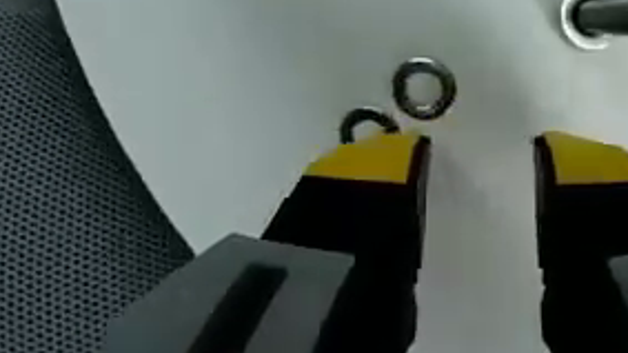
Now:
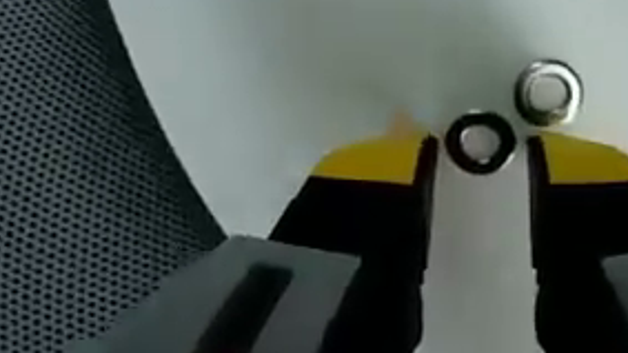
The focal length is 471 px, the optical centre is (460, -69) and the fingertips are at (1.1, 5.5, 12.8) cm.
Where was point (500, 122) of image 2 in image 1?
[384, 118]
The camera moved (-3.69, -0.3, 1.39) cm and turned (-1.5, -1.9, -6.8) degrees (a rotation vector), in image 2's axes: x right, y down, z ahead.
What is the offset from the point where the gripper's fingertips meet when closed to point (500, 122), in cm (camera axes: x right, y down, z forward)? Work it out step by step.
In image 1: (384, 118)
Lens distortion: too large to triangulate
Depth by eye ≈ 12.4 cm
Right of the camera ≈ 1.1 cm
Down from the camera ≈ 5.4 cm
From the fingertips = (right, down, depth) − fingertips = (1.1, 5.4, 12.4) − (1.1, 5.5, 12.8) = (0.0, -0.1, -0.4) cm
If I closed now, would that point be between the fingertips? yes
